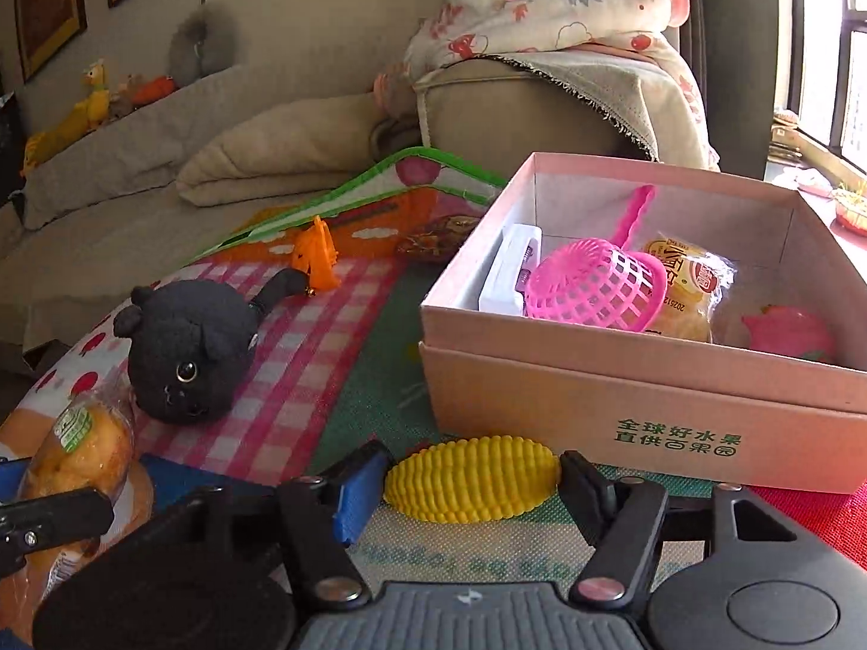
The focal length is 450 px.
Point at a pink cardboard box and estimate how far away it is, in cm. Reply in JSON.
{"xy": [666, 422], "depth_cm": 14.7}
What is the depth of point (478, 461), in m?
0.129
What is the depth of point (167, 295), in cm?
18.5
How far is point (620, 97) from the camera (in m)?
0.301
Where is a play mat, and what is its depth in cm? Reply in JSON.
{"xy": [318, 380], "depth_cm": 23.1}
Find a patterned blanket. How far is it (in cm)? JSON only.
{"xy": [558, 10], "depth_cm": 35.5}
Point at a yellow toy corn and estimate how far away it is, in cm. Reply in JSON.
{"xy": [471, 479], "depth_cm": 12.7}
